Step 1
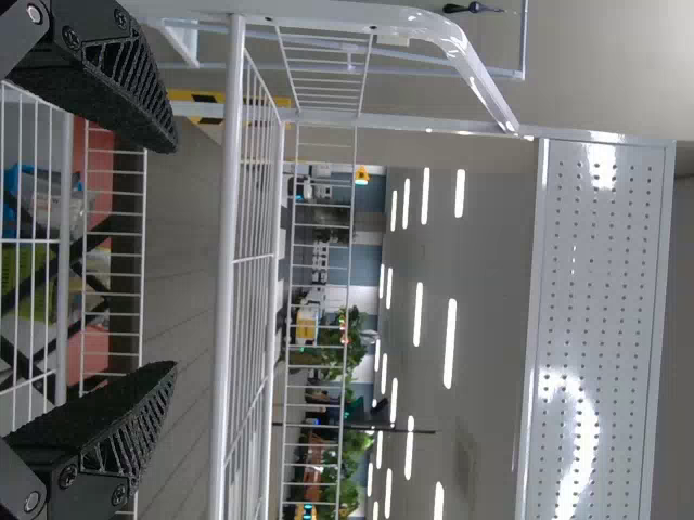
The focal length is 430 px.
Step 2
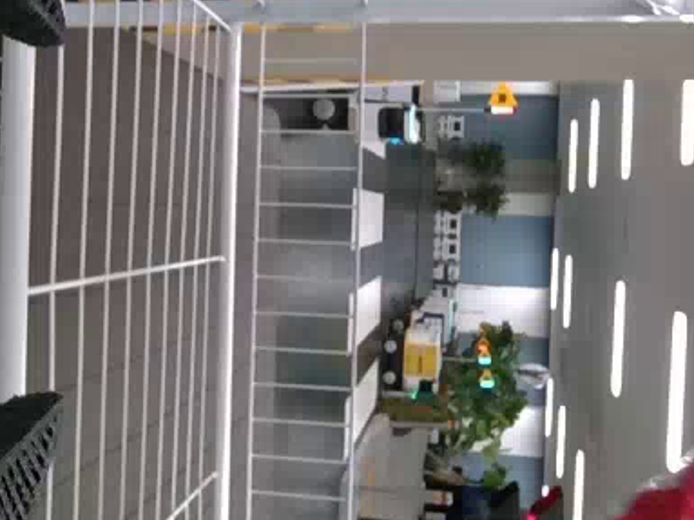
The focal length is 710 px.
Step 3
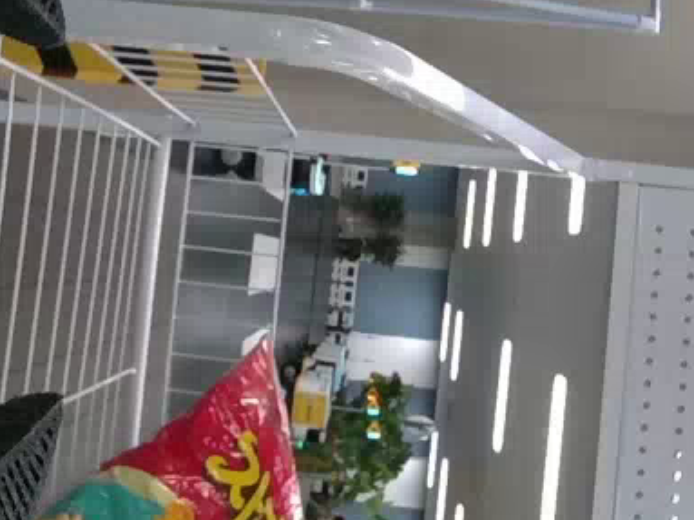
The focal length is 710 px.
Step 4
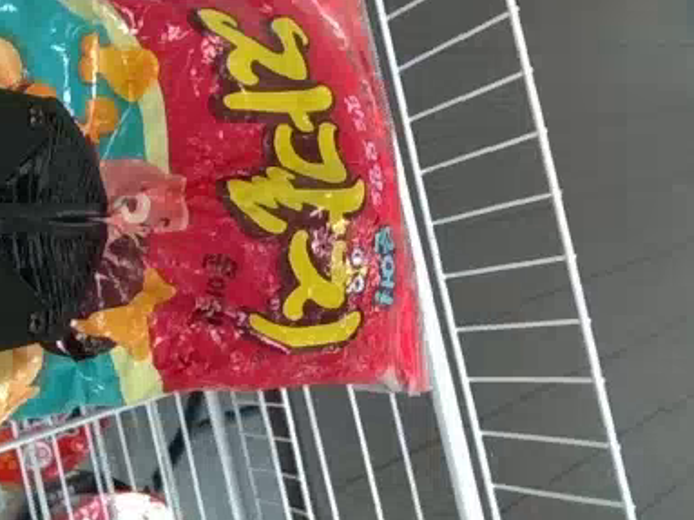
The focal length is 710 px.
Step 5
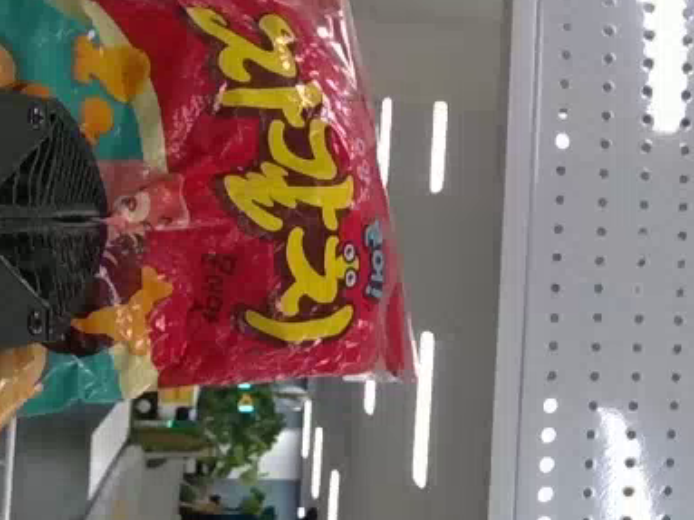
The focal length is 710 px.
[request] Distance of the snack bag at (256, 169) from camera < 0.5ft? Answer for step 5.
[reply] no
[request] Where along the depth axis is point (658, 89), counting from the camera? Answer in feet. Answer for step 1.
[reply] 5.0ft
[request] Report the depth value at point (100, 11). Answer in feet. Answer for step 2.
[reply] 1.7ft
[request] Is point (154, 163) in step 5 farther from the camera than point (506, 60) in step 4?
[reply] no
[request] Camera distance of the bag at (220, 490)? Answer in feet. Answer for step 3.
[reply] 1.4ft
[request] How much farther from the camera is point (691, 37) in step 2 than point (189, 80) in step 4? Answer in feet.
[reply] 4.5ft
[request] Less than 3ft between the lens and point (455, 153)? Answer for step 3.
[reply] yes
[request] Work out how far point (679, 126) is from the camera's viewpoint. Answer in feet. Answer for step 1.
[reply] 5.0ft
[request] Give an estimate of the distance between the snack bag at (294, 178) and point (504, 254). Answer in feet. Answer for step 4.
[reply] 1.6ft
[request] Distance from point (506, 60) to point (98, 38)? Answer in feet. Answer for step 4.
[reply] 1.9ft
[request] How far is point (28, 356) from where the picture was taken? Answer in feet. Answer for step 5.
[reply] 0.6ft
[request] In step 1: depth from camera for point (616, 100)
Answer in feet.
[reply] 5.1ft
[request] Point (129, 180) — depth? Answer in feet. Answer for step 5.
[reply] 0.7ft
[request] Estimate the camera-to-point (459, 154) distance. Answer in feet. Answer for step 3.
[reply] 1.7ft
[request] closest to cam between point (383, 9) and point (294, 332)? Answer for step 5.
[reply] point (294, 332)
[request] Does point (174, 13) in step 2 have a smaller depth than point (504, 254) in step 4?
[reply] yes
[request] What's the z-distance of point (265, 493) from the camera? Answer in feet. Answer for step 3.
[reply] 1.4ft
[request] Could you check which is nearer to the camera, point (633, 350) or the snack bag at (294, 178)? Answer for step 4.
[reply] the snack bag at (294, 178)
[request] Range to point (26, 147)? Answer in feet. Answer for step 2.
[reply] 0.9ft
